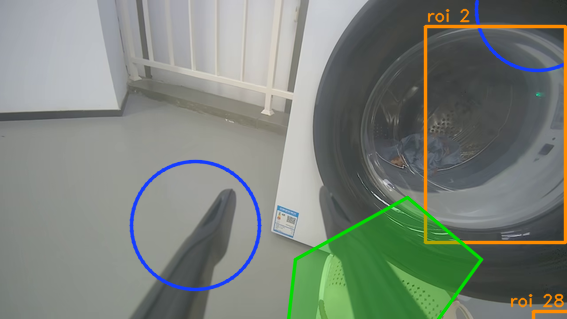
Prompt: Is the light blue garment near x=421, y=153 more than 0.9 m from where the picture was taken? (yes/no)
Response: No

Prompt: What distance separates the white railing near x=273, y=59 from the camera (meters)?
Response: 1.186 m

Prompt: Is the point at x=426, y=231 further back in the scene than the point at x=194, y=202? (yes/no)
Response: No

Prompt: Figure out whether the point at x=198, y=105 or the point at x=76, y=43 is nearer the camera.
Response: The point at x=76, y=43

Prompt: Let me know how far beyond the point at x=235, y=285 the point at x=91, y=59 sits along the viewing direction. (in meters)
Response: 0.518 m

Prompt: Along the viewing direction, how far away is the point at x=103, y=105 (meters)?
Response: 1.187 m

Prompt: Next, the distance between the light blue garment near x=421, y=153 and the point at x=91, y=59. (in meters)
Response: 1.549 m

